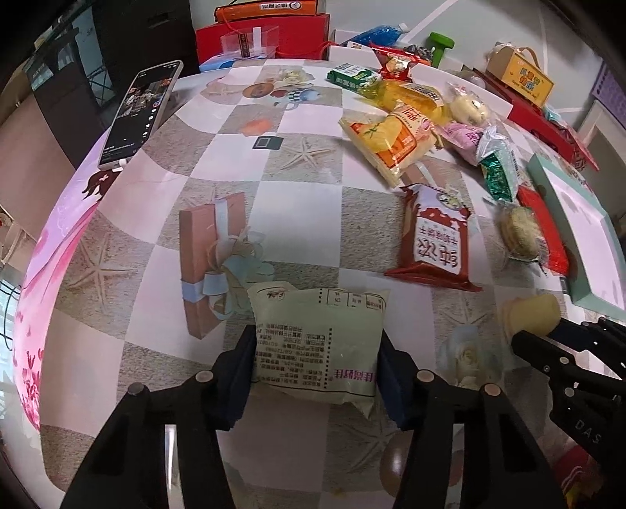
The real width of the pale green packet seen at (x=318, y=338) is roughly 5.3 centimetres.
The camera sees the pale green packet seen at (x=318, y=338) at a depth of 9.9 centimetres.
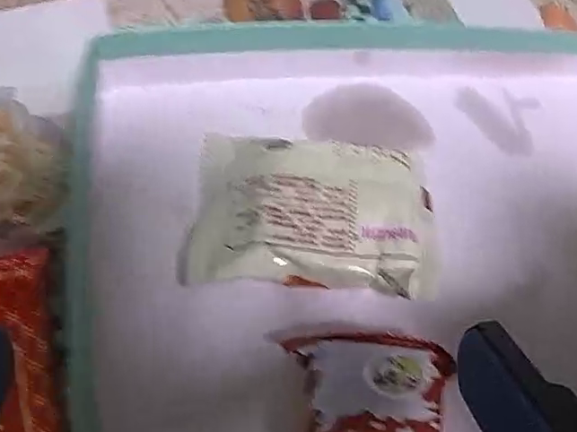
The real width of the cream snack packet seen at (x=291, y=212) is roughly 5.2 centimetres.
The camera sees the cream snack packet seen at (x=291, y=212) at a depth of 18.5 centimetres.
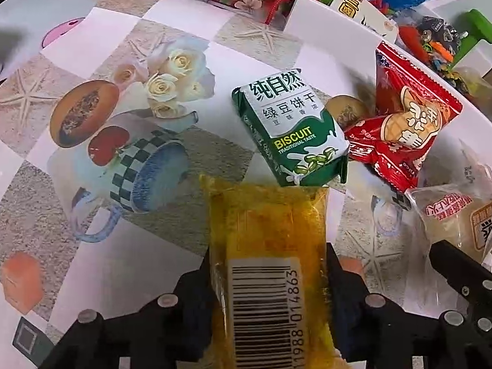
The real width of the green biscuit box is roughly 4.4 centimetres.
The camera sees the yellow packet at a depth of 8.6 centimetres.
